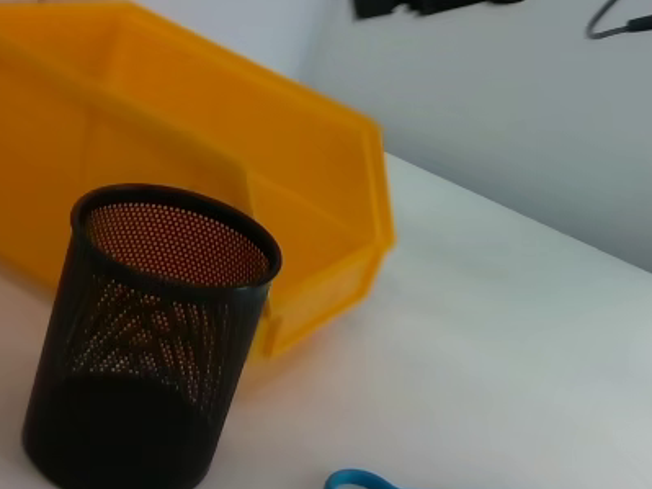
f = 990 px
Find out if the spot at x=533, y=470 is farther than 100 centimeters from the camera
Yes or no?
No.
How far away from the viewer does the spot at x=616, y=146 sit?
The spot at x=616, y=146 sits 84.5 centimeters from the camera.
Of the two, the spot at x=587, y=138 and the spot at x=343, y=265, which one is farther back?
In terms of distance to the camera, between the spot at x=587, y=138 and the spot at x=343, y=265 the larger belongs to the spot at x=587, y=138.
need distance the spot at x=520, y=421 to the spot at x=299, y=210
Between the spot at x=520, y=421 and the spot at x=299, y=210, the distance is 17.1 centimeters.
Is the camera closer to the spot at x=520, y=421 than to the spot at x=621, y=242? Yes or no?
Yes.
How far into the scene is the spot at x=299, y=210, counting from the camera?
The distance from the camera to the spot at x=299, y=210 is 57.0 centimeters.
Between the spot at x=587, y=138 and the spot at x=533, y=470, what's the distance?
Straight-line distance, the spot at x=587, y=138 to the spot at x=533, y=470: 41.7 centimeters.
